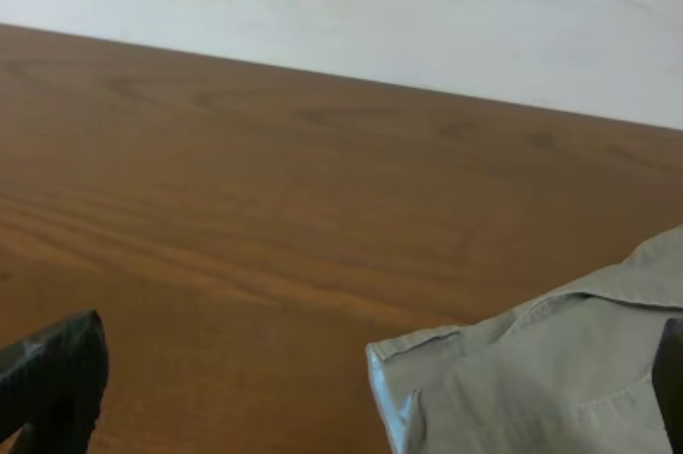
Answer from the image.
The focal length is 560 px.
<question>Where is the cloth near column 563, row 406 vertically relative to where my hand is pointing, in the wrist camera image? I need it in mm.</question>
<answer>165 mm down.</answer>
